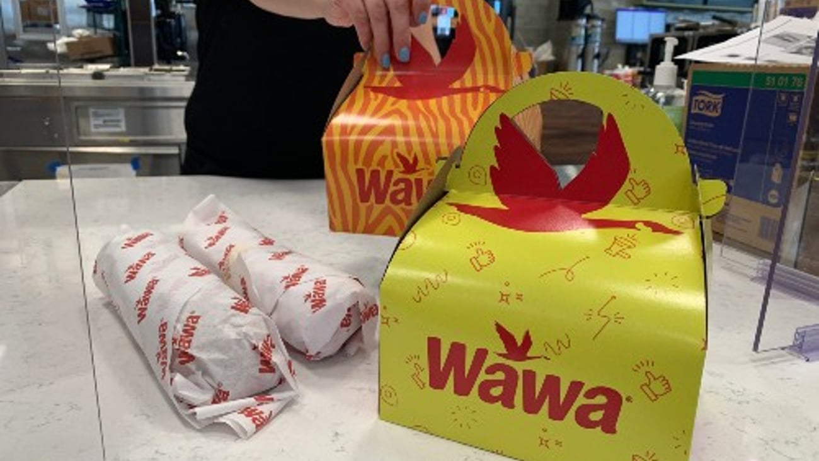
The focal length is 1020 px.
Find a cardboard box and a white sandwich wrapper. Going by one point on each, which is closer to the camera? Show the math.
Cardboard box: pixel (746, 141), depth ≈ 121.1 cm
White sandwich wrapper: pixel (196, 333), depth ≈ 81.0 cm
Comparison: 81.0 < 121.1
Closer to the camera: white sandwich wrapper
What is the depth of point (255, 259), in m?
0.939
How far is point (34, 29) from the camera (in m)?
0.840
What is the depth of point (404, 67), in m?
1.059
